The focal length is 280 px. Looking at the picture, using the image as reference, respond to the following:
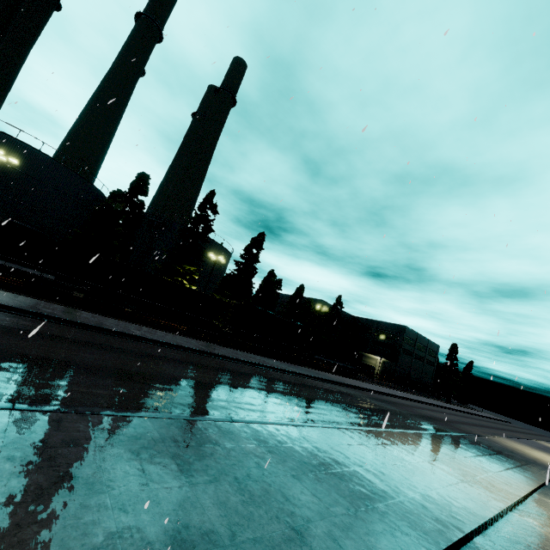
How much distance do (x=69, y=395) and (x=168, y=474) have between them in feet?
13.3

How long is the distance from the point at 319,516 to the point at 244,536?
1733 mm

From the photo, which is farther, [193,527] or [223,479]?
[223,479]

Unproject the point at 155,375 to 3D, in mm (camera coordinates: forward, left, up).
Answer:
(10969, 4782, -4028)

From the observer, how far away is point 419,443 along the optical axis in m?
13.4

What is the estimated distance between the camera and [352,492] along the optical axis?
6.20 meters

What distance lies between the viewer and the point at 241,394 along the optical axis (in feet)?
41.5

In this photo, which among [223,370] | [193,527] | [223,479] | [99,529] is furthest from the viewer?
[223,370]

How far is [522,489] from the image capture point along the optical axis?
37.0 feet

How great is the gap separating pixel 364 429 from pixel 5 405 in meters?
12.6

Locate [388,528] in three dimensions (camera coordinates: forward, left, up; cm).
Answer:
(525, -216, -484)

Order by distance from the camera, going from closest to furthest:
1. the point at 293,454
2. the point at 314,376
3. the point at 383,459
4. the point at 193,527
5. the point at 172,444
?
the point at 193,527 → the point at 172,444 → the point at 293,454 → the point at 383,459 → the point at 314,376

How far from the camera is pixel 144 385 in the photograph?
9.48m

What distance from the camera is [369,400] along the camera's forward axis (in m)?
25.4

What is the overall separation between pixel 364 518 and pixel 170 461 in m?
3.89

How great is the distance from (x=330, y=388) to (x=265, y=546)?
22.9 m

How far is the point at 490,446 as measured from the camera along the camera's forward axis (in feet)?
66.2

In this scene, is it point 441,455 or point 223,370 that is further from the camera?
point 223,370

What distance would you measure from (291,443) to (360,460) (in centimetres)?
236

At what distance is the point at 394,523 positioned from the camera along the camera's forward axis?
18.0 feet

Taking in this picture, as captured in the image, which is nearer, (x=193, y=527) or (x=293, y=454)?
(x=193, y=527)

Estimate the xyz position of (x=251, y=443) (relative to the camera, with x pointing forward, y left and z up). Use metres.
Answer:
(7.04, 0.61, -4.30)

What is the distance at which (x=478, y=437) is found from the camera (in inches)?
894
